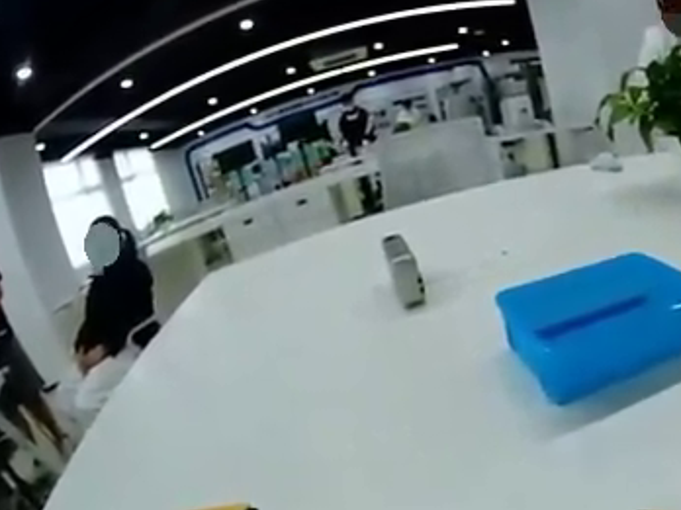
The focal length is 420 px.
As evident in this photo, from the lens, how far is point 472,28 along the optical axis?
463.2 centimetres

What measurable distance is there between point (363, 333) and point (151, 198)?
19.875ft

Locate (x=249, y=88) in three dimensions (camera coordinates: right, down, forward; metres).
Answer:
(-1.309, -2.216, 5.154)

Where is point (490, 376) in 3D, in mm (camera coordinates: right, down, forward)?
(129, 106, 330)

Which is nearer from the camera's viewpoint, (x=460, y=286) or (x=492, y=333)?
(x=492, y=333)

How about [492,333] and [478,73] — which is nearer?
[492,333]

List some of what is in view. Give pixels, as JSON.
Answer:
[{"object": "blue container", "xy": [605, 319]}]

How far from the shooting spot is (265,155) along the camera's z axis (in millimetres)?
5261

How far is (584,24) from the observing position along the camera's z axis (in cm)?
252.7

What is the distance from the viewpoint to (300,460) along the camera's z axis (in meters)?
0.315

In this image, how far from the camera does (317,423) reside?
1.166ft

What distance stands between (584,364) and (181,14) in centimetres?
398.5

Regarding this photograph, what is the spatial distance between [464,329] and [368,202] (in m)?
3.253

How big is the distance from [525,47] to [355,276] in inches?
207.23

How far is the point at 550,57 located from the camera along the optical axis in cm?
308.1

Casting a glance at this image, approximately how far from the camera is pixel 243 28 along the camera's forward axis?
3.399 metres

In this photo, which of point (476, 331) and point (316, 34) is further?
point (316, 34)

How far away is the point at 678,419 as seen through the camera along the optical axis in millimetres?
196
